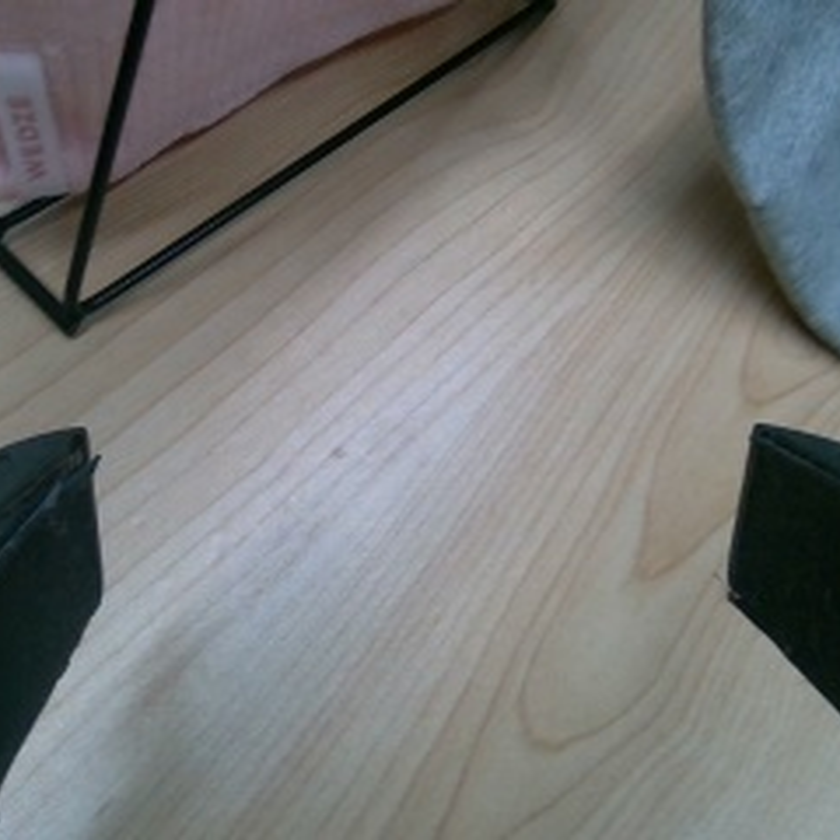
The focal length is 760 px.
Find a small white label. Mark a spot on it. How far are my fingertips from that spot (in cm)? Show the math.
Where the fingertips would meet: pixel (398, 470), depth ≈ 11.4 cm
Small white label: pixel (8, 68), depth ≈ 13.8 cm
Ahead = object depth − fingertip depth = 13.8 − 11.4 = 2.4 cm
Right of the fingertips ≈ -6.9 cm
Down from the fingertips ≈ -7.2 cm
Distance = √(ahead² + right² + down²) = √(2.4² + (-6.9)² + (-7.2)²) = 10.3 cm
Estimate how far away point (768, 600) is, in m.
0.091
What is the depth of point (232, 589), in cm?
15.0
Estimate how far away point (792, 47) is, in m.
0.174
